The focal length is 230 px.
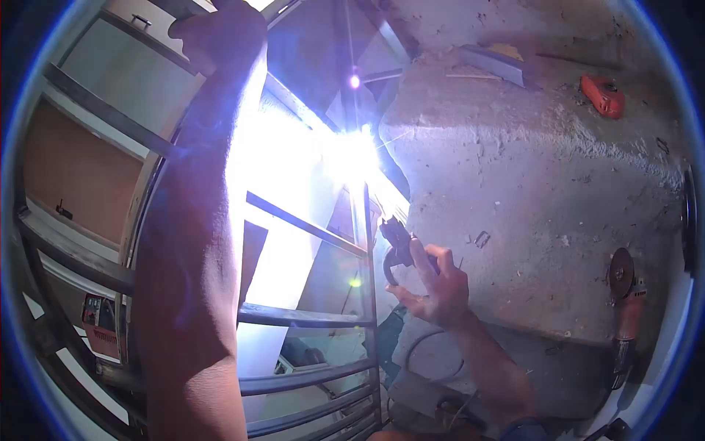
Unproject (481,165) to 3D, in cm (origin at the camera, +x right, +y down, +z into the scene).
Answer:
(21.6, -9.6, 33.4)

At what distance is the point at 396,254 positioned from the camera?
307mm

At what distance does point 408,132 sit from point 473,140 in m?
0.109

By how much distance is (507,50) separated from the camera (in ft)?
0.851

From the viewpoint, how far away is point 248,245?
0.851ft

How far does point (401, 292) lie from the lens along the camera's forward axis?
1.122 feet

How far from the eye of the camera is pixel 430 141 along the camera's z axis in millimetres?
344

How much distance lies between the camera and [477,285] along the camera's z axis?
38.4 centimetres

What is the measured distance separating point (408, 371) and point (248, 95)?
30.56 inches

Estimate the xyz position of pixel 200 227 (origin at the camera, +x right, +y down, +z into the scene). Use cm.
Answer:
(-9.1, 0.4, 11.2)

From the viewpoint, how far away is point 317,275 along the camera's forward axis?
58.4 cm

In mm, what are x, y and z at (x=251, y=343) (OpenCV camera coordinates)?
(-291, 339, 517)

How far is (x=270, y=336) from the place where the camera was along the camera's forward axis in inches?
21.22

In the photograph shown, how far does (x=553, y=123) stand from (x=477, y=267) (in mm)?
302

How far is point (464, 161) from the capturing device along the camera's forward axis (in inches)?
13.73
